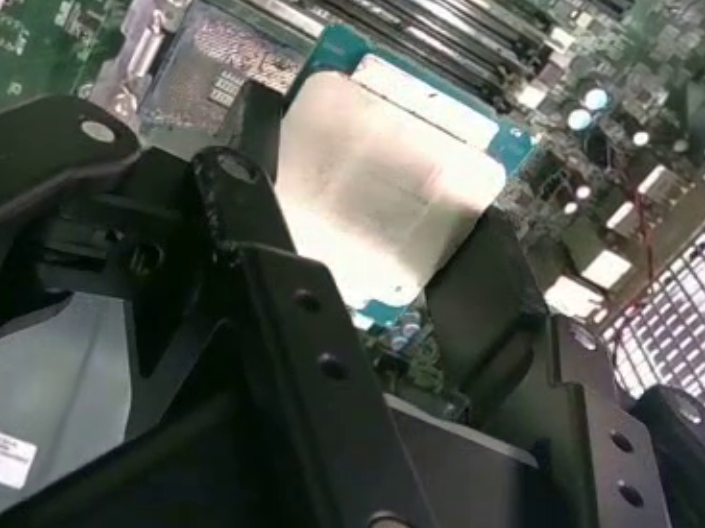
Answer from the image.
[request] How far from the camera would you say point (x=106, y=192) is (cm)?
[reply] 10.3 centimeters
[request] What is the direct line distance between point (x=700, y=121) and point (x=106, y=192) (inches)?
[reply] 9.9 inches
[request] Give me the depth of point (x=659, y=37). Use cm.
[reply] 27.2 centimeters
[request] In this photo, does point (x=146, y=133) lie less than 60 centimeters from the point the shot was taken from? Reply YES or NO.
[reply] YES
